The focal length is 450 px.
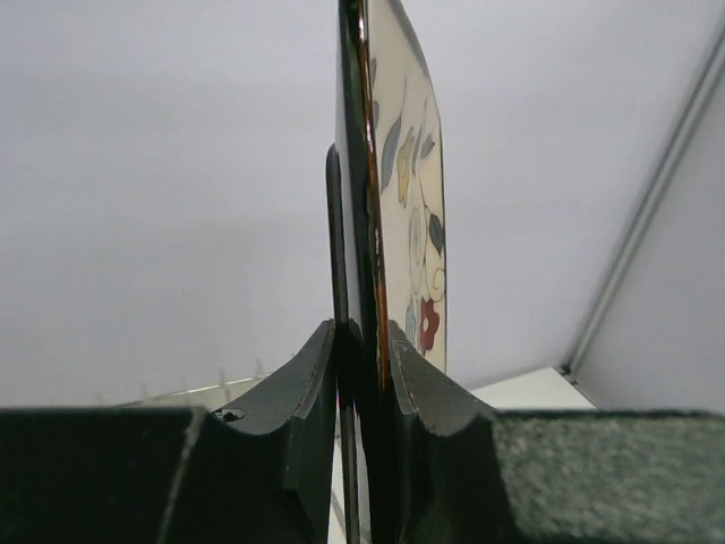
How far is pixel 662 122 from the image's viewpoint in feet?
2.424

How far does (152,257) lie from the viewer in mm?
506

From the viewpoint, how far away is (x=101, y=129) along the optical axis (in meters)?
0.424

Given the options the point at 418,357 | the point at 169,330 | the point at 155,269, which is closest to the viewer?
the point at 418,357

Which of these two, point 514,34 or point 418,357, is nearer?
point 418,357

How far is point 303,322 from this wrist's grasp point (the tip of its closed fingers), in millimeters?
504

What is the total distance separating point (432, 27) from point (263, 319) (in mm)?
417

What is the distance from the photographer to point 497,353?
2.914 feet

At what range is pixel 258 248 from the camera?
0.555 meters

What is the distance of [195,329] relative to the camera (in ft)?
1.889

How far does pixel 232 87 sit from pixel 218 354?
0.345 metres

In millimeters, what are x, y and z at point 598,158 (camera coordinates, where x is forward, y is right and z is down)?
(717, 380, -197)

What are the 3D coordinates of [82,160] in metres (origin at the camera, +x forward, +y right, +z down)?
(0.431, -0.277, -0.116)

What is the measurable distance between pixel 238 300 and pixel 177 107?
245 mm

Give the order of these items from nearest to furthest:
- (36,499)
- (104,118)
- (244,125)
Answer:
1. (36,499)
2. (104,118)
3. (244,125)

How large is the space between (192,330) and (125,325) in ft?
0.256

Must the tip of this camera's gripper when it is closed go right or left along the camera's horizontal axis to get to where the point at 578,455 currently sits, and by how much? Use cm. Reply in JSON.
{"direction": "right", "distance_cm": 1.7}

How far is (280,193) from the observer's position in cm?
53.0

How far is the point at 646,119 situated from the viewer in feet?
2.353

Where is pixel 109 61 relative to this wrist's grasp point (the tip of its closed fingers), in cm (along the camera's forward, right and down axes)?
(25.0, -23.1, -21.4)

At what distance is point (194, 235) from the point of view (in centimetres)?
51.3

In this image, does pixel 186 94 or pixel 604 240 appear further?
pixel 604 240

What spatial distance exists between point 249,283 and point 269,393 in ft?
1.662

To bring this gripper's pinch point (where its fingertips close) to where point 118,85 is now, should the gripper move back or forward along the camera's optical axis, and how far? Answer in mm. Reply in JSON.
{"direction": "forward", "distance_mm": 261}

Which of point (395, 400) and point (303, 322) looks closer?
point (395, 400)

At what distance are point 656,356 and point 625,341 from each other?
0.065 meters

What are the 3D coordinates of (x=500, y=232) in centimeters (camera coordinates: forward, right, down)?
(71.4, 21.7, -7.4)
